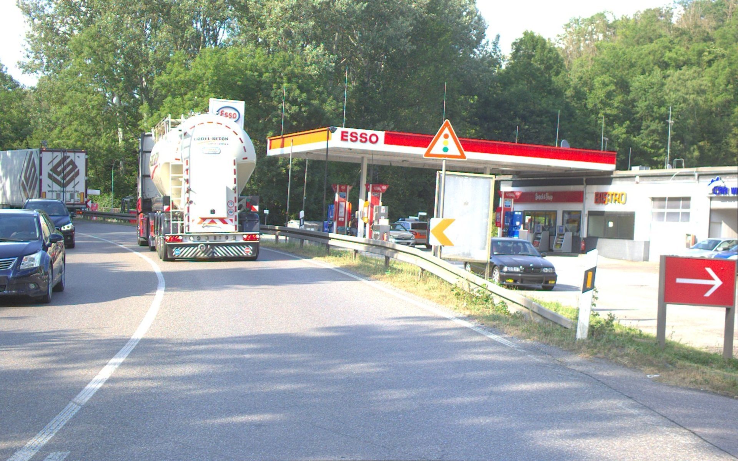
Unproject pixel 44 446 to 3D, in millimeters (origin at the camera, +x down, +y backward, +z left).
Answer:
(1406, -8437, 2065)

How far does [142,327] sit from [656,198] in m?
50.7

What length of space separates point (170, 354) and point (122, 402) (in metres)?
3.29

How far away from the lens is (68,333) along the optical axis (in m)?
15.8

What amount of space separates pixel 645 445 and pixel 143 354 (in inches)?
257

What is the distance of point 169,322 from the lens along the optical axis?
17.2m

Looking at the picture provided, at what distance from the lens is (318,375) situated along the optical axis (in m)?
11.9

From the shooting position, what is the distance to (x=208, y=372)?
12.1 metres

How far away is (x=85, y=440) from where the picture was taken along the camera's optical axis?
864cm

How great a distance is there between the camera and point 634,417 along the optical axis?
9659 millimetres

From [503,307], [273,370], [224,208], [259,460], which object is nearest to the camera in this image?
[259,460]

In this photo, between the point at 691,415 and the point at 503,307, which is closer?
the point at 691,415

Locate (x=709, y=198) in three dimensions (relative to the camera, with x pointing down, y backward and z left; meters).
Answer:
(-1.27, -60.22, -15.67)

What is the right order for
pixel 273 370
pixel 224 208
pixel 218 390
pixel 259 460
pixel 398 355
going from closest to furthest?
pixel 259 460 < pixel 218 390 < pixel 273 370 < pixel 398 355 < pixel 224 208

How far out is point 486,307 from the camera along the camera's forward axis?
739 inches

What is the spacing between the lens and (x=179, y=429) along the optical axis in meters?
9.07

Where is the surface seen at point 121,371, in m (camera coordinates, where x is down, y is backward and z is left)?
(1.34, -12.15, 2.26)

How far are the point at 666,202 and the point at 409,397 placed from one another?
55452mm

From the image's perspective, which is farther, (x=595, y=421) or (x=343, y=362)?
(x=343, y=362)

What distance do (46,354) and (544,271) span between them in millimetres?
22823

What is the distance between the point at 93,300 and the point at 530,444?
13.6 m

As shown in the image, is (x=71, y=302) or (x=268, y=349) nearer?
(x=268, y=349)

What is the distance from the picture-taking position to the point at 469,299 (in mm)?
20351
